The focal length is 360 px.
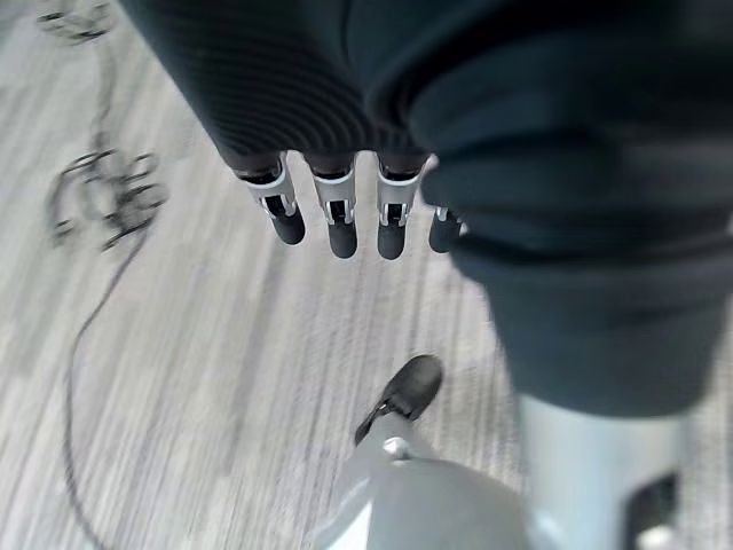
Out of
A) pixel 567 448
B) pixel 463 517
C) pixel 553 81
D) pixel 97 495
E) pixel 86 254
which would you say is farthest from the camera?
pixel 86 254

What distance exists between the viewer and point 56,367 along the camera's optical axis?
22.61 inches

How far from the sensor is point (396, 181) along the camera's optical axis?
0.139 meters

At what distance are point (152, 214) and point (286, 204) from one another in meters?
0.599

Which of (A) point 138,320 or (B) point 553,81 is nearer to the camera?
(B) point 553,81

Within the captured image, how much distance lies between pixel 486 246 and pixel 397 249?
6.55 inches

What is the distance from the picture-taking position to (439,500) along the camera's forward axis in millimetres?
207

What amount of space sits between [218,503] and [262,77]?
1.911 ft

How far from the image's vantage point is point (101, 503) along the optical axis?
512 millimetres

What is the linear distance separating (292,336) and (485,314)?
29.8 centimetres

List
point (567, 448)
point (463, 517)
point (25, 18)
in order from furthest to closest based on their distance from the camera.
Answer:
point (25, 18)
point (463, 517)
point (567, 448)

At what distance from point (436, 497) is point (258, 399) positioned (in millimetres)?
389

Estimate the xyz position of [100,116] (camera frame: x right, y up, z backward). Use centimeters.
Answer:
(-54.2, 35.3, -70.7)

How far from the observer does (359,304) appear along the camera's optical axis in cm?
56.4

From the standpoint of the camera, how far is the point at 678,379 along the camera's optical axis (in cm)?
9.0

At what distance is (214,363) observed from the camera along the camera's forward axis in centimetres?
55.6

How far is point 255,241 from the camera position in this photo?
60.8 cm

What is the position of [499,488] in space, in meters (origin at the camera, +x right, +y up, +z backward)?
(0.072, -0.112, -0.210)

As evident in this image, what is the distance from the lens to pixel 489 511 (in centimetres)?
18.5

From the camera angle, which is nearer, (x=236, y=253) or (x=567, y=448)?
(x=567, y=448)

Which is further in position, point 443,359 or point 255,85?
point 443,359

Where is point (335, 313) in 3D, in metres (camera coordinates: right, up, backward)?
(-0.063, -0.028, -0.563)

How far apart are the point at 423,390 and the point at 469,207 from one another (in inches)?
18.37
